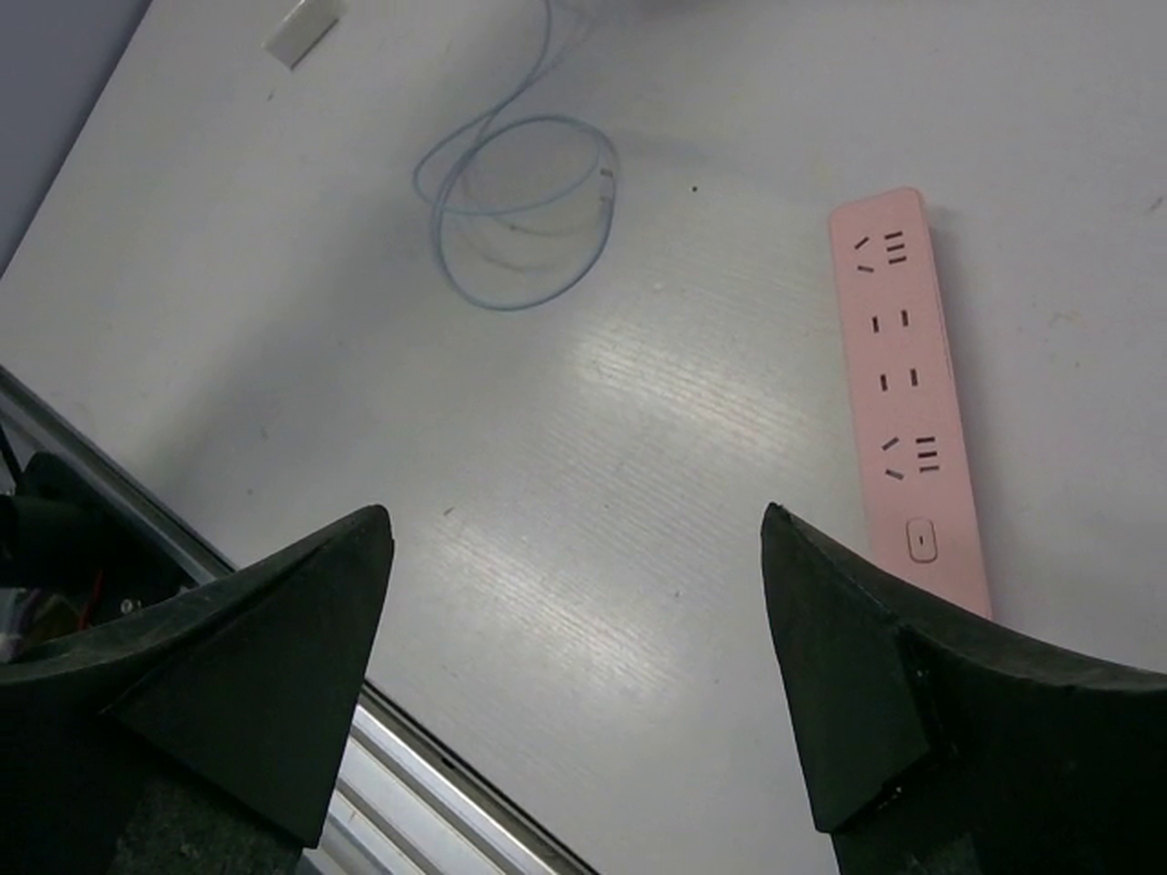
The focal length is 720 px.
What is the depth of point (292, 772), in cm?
10.3
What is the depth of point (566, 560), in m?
0.39
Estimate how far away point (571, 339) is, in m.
0.42
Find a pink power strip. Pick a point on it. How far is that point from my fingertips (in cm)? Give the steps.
Where the fingertips would meet: at (572, 523), depth ~ 14.9 cm
Pink power strip: at (914, 463), depth ~ 30.9 cm
Ahead = object depth - fingertip depth = 30.9 - 14.9 = 16.0 cm
Right of the fingertips ~ 14.2 cm
Down from the fingertips ~ -0.5 cm
Straight-line distance = sqrt(ahead**2 + right**2 + down**2) = sqrt(16.0**2 + 14.2**2 + (-0.5)**2) = 21.4 cm
